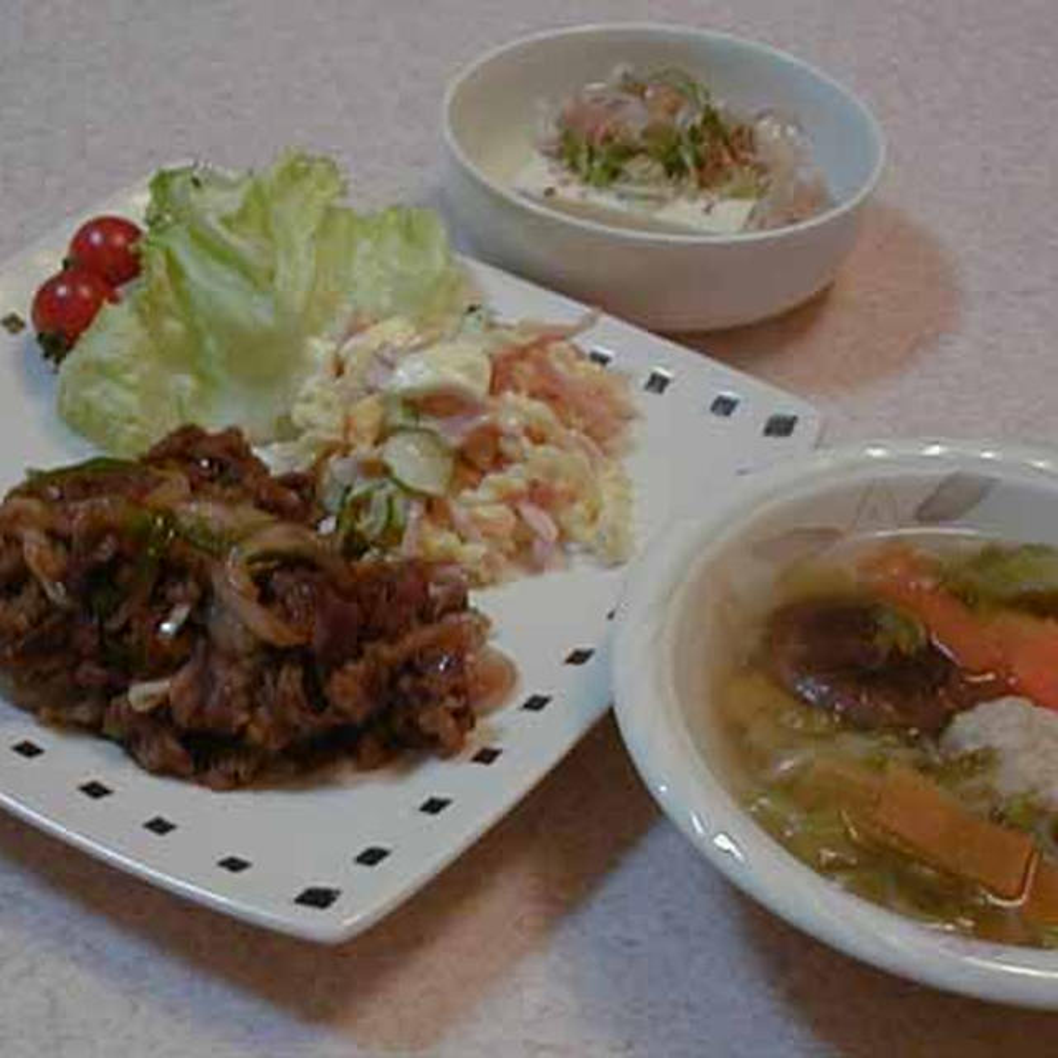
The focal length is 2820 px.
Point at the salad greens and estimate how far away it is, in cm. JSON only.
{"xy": [247, 301], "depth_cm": 79.2}
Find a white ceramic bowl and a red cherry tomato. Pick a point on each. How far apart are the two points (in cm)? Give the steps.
White ceramic bowl: pixel (648, 255), depth ≈ 79.8 cm
Red cherry tomato: pixel (68, 308), depth ≈ 79.5 cm
Offset across the image ≈ 16.5 cm
Depth offset = 79.8 − 79.5 = 0.3 cm
Straight-line distance = √(offset across the image² + depth offset²) = √(16.5² + 0.3²) = 16.5 cm
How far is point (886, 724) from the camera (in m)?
0.638
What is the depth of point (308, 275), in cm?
80.3
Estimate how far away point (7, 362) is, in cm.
80.0
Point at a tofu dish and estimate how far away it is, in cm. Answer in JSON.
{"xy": [670, 159], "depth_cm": 86.7}
